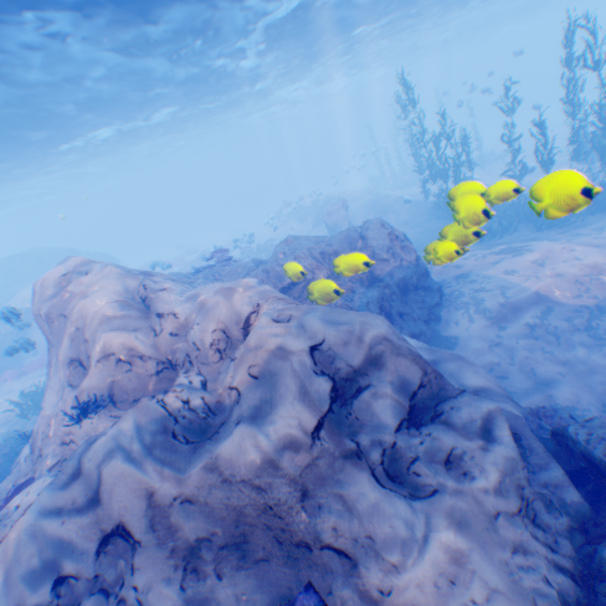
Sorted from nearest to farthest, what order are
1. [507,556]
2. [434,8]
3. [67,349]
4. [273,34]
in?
1. [507,556]
2. [67,349]
3. [273,34]
4. [434,8]

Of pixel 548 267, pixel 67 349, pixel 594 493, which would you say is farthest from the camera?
pixel 548 267

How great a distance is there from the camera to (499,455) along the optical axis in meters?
5.07

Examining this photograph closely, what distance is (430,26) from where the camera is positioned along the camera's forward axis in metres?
34.6

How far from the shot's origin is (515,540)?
4615 millimetres

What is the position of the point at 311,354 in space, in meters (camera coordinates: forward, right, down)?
(5.53, 0.10, 0.70)

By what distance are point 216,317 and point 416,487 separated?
160 inches

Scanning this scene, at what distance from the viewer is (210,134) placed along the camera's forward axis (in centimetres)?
5181

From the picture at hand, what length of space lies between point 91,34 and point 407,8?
21437mm

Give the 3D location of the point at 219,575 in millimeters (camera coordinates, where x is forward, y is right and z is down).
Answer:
(4924, -1033, 3303)

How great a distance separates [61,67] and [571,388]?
21.0 m

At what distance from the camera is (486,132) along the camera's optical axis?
6342 cm

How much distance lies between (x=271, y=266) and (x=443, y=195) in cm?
1258

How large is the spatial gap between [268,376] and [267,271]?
6.67 meters

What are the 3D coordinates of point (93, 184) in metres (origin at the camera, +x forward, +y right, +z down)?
(59.34, -32.34, -18.39)

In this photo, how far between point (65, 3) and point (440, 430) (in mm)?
15419

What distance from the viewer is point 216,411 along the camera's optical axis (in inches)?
228

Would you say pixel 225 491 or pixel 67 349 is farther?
pixel 67 349

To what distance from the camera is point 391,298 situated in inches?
446

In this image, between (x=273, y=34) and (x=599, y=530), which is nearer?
(x=599, y=530)

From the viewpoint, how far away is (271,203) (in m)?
75.2

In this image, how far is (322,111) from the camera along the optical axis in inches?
2987

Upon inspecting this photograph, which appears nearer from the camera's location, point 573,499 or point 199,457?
point 199,457
